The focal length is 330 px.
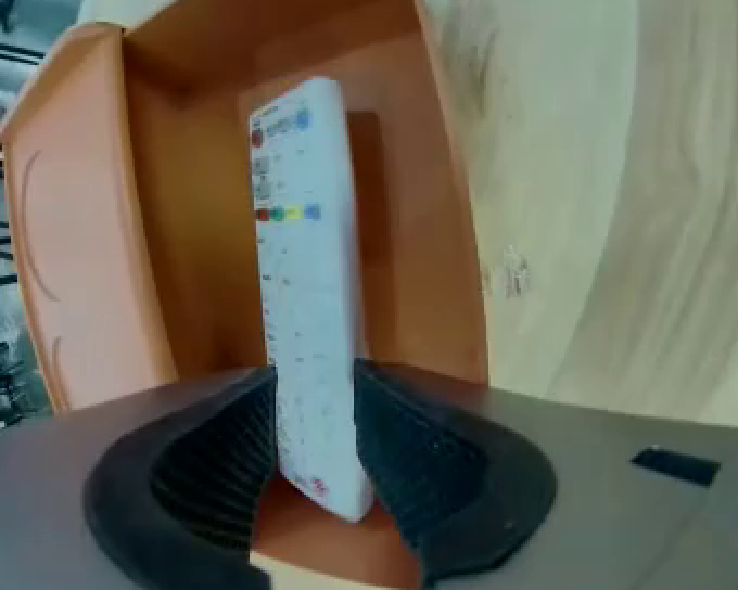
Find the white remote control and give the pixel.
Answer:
[307, 233]

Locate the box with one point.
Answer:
[90,233]

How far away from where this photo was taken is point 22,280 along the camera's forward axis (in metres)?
0.141

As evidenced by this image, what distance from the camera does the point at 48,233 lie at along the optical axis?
12.3 cm

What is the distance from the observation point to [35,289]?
0.460ft

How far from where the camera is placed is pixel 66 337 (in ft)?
0.464

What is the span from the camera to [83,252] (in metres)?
0.118
